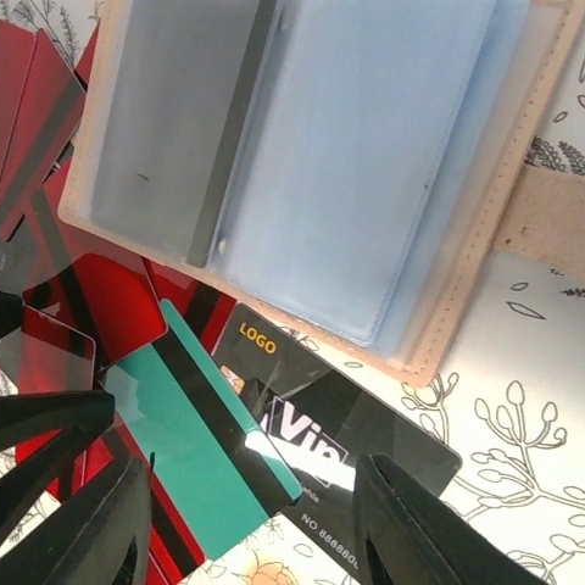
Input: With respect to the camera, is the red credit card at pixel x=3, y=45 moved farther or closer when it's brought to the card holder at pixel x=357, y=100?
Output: Closer
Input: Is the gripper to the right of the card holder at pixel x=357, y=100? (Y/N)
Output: N
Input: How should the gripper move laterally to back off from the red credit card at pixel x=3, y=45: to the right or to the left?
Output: Right
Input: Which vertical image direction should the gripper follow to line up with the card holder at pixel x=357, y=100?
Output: Up
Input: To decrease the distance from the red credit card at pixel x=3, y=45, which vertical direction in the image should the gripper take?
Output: Up
